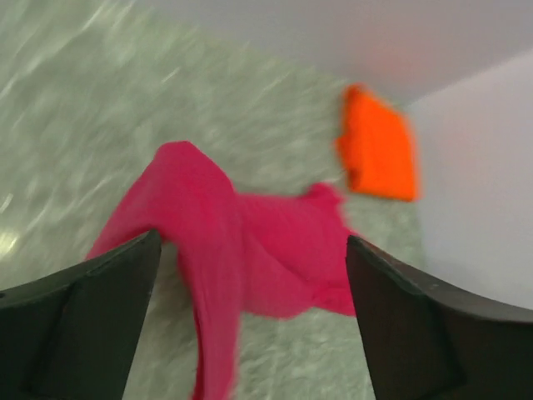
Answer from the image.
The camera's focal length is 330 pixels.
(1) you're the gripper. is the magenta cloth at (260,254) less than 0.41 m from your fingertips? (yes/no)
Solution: yes
